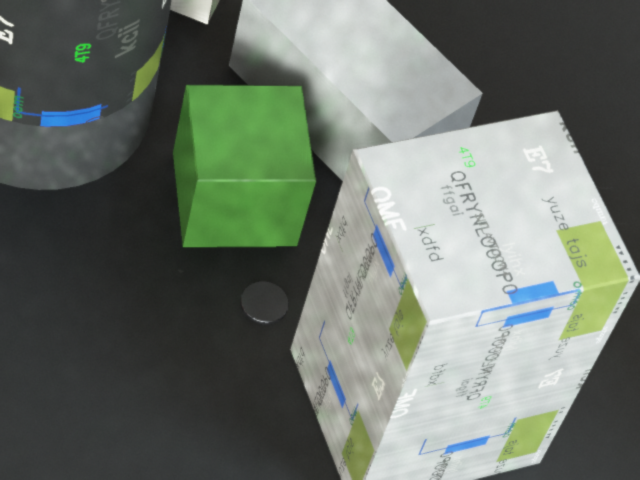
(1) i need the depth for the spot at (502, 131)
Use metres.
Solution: ~0.691m
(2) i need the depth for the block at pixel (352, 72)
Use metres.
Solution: ~0.802m
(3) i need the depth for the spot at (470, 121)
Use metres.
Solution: ~0.821m
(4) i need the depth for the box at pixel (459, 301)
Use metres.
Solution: ~0.651m
